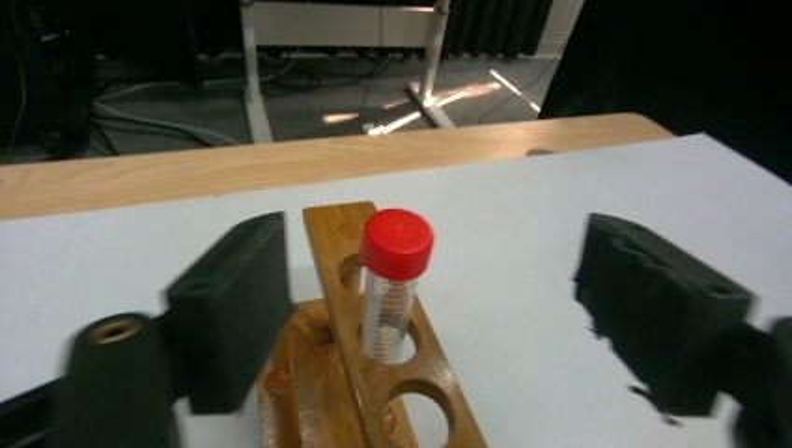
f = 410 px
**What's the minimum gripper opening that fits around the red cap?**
0.8 inches.

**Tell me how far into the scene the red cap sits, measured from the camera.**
4.7 inches.

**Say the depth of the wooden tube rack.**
7.8 inches.

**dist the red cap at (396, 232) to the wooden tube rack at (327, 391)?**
4.6 inches.

